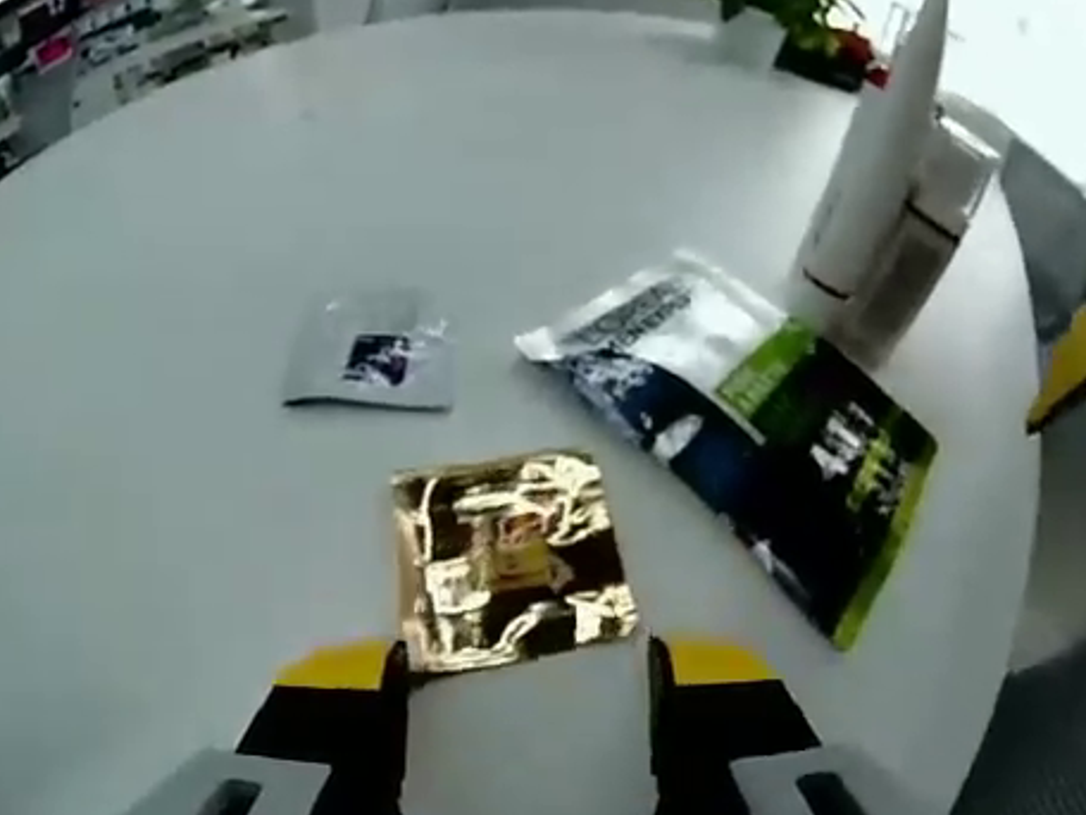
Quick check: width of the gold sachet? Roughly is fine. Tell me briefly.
0.06 m wide.
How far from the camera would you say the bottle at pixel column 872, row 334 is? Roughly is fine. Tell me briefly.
Looks like 0.18 m.
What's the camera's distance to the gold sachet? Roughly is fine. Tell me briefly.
0.14 m, roughly.
